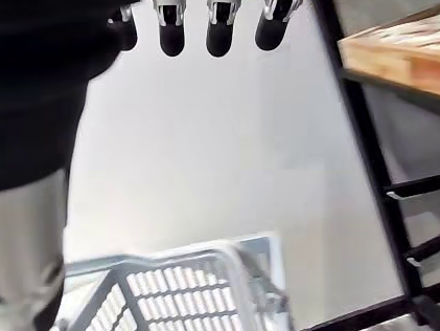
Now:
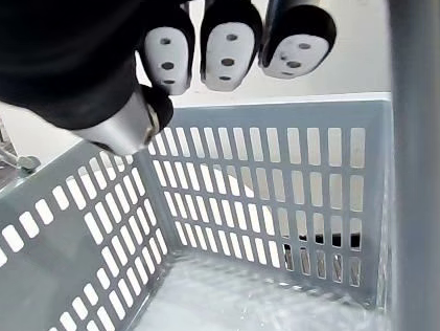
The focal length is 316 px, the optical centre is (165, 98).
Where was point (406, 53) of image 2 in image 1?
moved
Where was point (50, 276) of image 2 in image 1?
out of view
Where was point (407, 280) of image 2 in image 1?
moved
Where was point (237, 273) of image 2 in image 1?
out of view
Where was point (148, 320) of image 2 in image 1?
out of view
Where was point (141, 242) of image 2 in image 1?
out of view
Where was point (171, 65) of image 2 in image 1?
moved
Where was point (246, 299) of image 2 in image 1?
out of view
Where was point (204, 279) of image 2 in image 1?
out of view
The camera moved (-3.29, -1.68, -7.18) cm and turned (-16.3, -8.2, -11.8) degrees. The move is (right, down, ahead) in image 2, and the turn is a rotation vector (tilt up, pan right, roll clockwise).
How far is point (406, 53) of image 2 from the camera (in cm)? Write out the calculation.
Same point in image 1: it moved, so can't triangulate
Depth: about 4.7 cm
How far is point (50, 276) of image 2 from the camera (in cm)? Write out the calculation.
Same point in image 1: out of view, so can't triangulate
Depth: about 23.3 cm
